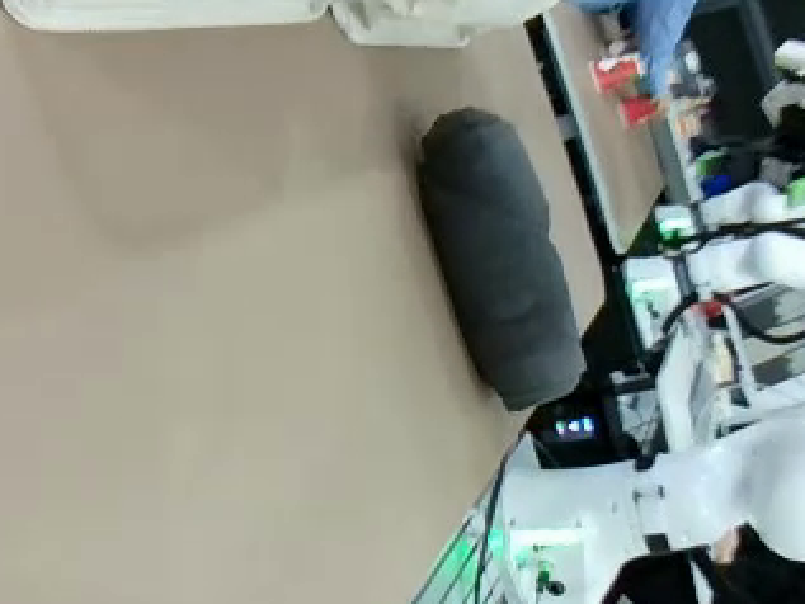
What would the dark grey towel at (504,255) measure tip to tip in millimeters? Just the number.
210
i wonder if the dark grey towel at (504,255) is wider than 50 mm
yes
How far into the scene is the dark grey towel at (504,255), counting from the camera in millimeters? Just the number.
608
